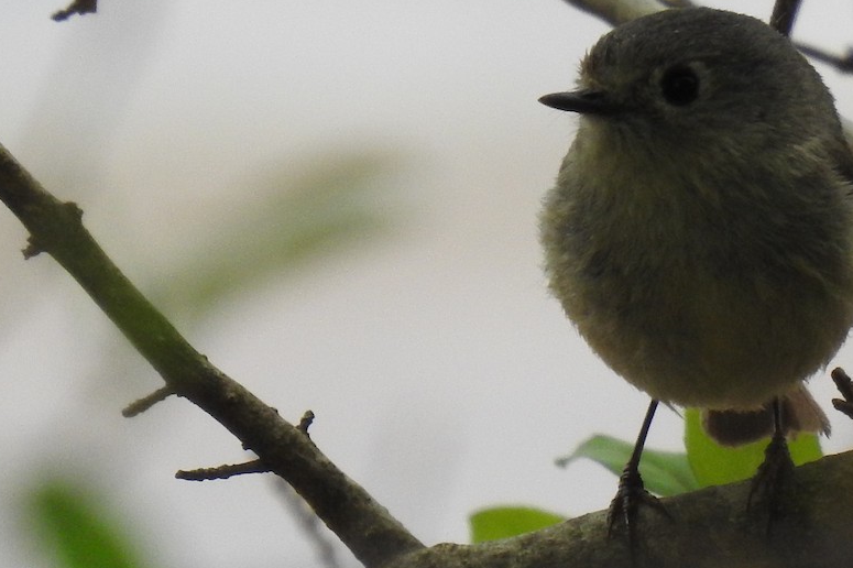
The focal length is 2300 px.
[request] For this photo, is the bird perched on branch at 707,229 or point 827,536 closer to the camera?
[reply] point 827,536
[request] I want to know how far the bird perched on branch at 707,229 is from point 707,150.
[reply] roughly 0.016 m
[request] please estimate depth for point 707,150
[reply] roughly 0.342 m
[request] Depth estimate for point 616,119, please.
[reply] roughly 0.343 m
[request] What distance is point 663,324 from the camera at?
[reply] roughly 0.330 m
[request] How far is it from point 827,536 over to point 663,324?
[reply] roughly 0.064 m
